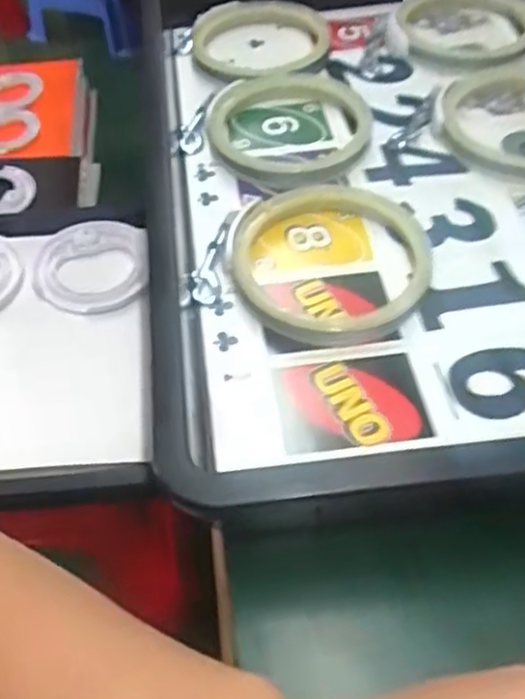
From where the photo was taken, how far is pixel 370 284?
445 mm

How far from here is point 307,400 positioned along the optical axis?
1.303 feet

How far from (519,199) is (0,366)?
0.58m

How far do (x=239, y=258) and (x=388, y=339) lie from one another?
0.351 feet

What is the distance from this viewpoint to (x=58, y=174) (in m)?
1.21

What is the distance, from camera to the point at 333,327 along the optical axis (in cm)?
41.7

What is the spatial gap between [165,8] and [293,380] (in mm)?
598

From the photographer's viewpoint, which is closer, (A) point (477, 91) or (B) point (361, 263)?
(B) point (361, 263)

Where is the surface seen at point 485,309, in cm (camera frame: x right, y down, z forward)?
(13.7, -2.5, 43.4)

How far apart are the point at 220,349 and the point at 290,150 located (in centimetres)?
20.5

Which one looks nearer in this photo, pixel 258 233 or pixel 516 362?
pixel 516 362

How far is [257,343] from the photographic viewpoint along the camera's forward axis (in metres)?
0.43

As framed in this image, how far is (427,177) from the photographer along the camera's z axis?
511mm

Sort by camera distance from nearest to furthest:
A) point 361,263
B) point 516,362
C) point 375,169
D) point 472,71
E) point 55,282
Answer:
point 516,362
point 361,263
point 375,169
point 472,71
point 55,282

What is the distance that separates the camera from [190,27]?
0.63 meters

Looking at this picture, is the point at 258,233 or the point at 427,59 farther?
the point at 427,59

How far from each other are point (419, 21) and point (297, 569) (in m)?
0.51

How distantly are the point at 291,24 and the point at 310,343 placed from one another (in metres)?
0.39

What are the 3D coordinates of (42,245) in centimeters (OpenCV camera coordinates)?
(-26.3, -12.4, 81.2)

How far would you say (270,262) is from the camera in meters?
0.46

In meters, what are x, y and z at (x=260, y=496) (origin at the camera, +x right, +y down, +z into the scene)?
(-0.001, 0.060, 0.288)

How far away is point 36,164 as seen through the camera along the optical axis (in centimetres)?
120.1

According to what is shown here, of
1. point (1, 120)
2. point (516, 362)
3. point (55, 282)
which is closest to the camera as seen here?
point (516, 362)
